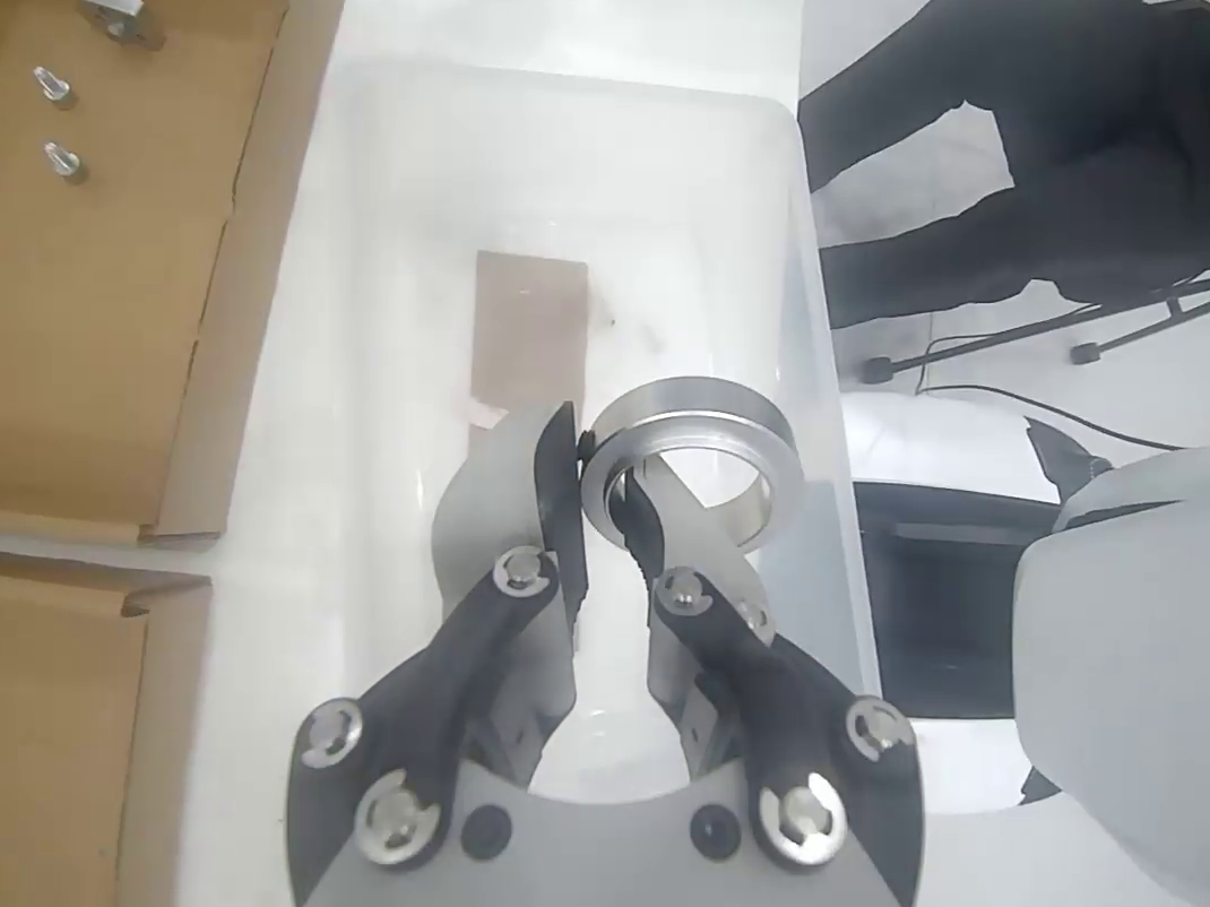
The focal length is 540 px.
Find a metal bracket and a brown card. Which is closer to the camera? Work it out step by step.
Metal bracket: pixel (118, 8), depth: about 24.1 cm
Brown card: pixel (529, 326), depth: about 29.6 cm
Compare the depths: 24.1 < 29.6
Closer to the camera: metal bracket
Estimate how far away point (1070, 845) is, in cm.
112.0
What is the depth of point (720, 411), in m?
0.121
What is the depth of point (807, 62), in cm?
127.5
